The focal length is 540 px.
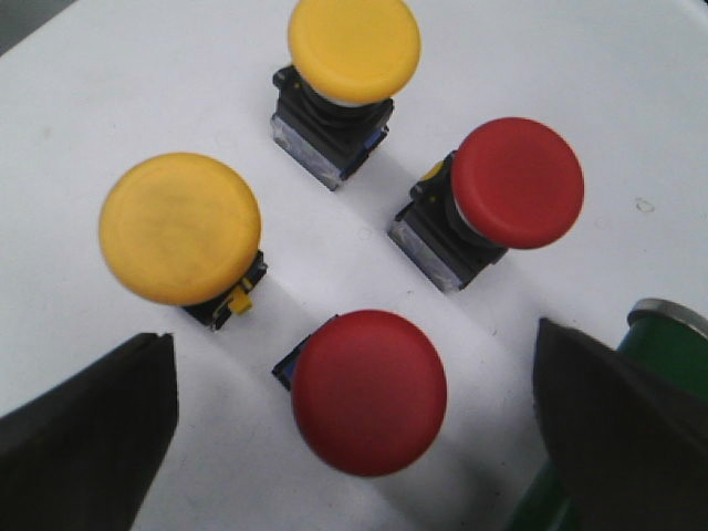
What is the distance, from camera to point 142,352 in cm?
8.9

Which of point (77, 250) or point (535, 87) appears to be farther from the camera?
point (535, 87)

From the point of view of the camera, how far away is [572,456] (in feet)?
0.30

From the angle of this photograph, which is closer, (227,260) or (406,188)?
(227,260)

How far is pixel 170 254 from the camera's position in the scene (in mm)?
130

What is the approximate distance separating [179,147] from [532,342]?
0.527 ft

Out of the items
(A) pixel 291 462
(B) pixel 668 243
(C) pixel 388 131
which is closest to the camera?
(A) pixel 291 462

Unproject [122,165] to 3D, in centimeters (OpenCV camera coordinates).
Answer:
(-8.9, -2.9, 20.8)

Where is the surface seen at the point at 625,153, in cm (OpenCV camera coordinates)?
(12.3, -4.0, 25.0)

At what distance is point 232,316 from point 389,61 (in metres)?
0.11

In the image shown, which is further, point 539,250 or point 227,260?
point 539,250

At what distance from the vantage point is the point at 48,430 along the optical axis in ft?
0.22

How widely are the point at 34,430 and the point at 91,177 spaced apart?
0.16 metres

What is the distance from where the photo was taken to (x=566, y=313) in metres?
0.23

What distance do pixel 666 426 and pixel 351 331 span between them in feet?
0.25

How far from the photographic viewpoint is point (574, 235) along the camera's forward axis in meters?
0.23

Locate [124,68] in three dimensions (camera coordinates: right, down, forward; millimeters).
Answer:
(-92, -69, 218)

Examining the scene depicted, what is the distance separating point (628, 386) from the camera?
0.258 ft

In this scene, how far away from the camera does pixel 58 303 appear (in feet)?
0.63

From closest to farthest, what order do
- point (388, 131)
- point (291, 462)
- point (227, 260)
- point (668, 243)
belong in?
point (227, 260) → point (291, 462) → point (388, 131) → point (668, 243)

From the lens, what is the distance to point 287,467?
192mm

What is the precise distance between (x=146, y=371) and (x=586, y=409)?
0.07 m

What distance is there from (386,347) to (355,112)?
0.250ft
